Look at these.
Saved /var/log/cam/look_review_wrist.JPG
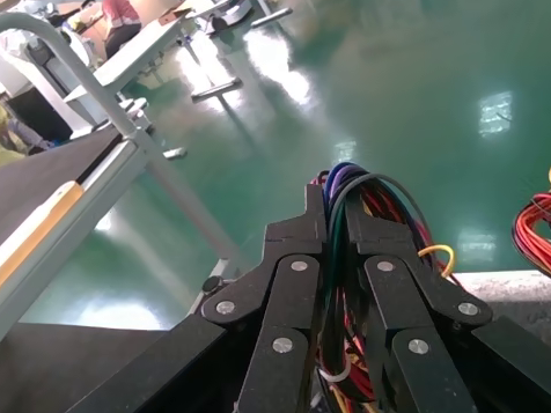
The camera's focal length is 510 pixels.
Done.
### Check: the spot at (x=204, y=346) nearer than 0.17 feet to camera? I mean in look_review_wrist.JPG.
no

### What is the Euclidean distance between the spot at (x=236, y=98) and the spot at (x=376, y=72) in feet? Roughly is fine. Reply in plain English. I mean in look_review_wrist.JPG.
approx 4 feet

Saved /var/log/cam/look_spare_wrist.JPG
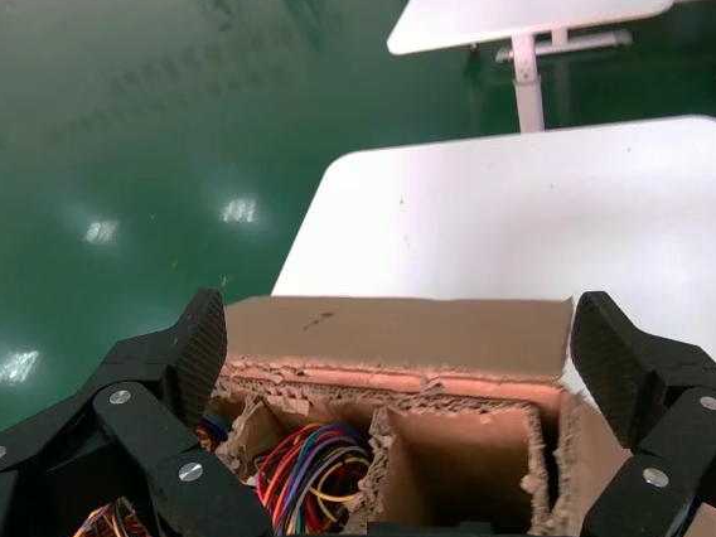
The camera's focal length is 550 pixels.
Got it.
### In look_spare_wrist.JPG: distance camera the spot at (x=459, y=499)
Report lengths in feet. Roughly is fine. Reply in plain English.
Around 1 foot.

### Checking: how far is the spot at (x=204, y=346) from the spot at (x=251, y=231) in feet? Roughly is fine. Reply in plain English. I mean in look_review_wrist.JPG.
Best guess: 8 feet.

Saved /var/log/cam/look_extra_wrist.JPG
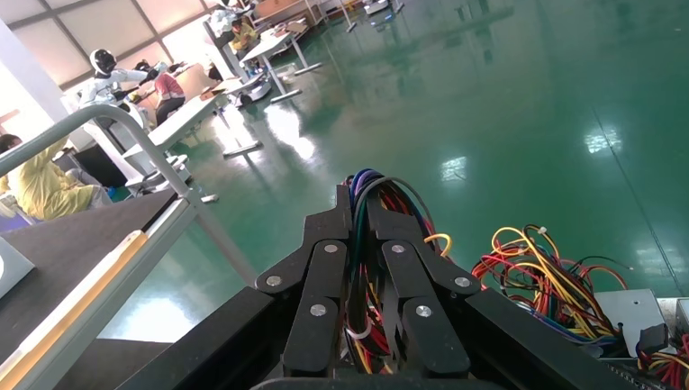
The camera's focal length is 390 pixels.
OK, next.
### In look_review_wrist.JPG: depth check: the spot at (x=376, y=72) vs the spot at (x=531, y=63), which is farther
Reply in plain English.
Probably the spot at (x=376, y=72).

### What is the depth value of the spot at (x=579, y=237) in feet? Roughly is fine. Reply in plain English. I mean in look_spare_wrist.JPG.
Somewhere near 2 feet.

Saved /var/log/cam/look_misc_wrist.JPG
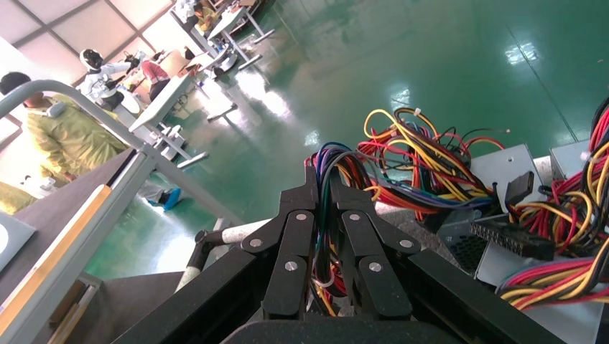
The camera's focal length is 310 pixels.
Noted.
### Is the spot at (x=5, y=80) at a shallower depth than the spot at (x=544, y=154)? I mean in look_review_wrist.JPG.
no

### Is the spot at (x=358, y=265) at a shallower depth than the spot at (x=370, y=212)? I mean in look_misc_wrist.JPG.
yes

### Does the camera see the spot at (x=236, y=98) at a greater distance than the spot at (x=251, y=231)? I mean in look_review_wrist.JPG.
yes

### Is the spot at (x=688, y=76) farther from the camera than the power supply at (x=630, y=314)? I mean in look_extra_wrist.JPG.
yes

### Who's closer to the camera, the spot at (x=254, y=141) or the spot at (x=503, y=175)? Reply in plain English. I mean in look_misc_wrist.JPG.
Closer: the spot at (x=503, y=175)

